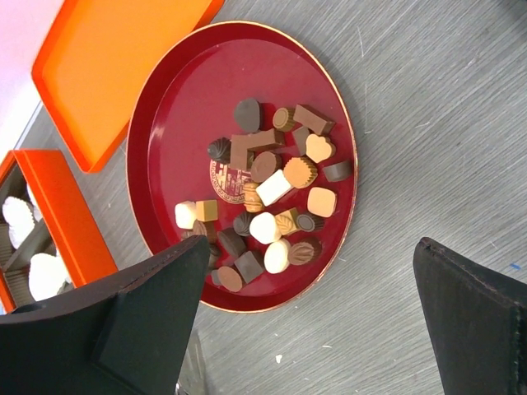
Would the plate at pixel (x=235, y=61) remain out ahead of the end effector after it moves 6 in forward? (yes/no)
yes

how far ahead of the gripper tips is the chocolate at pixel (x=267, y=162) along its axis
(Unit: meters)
approximately 0.174 m

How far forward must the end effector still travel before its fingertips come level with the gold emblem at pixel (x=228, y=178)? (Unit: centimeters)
approximately 19.2 cm

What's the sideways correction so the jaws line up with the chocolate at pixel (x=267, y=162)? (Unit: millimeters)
44 mm left

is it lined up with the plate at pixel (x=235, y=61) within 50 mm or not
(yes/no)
no

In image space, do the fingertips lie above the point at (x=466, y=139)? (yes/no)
no

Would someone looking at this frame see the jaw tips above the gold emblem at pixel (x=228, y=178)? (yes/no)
no

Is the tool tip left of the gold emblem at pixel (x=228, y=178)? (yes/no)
no

